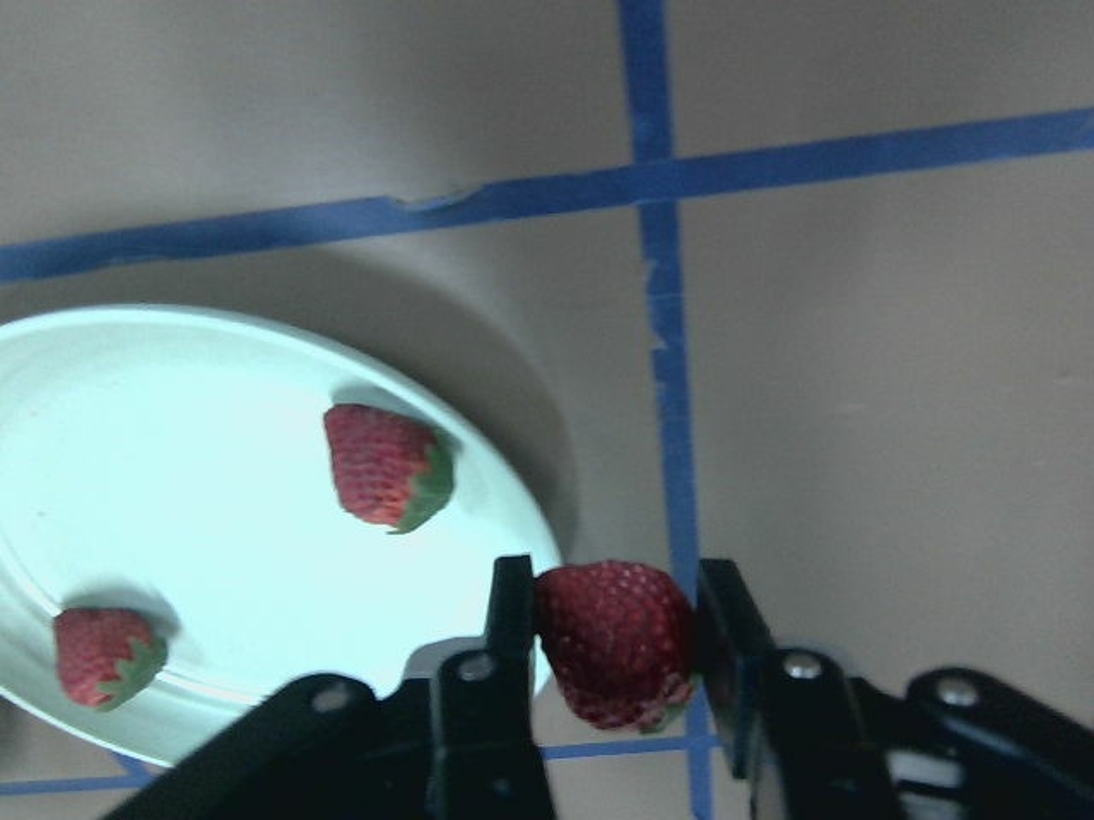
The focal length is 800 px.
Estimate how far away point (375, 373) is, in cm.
18.6
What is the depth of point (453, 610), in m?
0.26
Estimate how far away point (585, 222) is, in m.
0.19
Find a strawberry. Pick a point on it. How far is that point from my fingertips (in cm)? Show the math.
Where the fingertips would meet: at (617, 601), depth ≈ 15.9 cm
Strawberry: at (612, 619), depth ≈ 13.9 cm
Forward = object depth - fingertip depth = 13.9 - 15.9 = -2.0 cm
Right of the fingertips ≈ -0.2 cm
Down from the fingertips ≈ -0.2 cm
Straight-line distance = √(forward² + right² + down²) = √((-2.0)² + (-0.2)² + (-0.2)²) = 2.0 cm
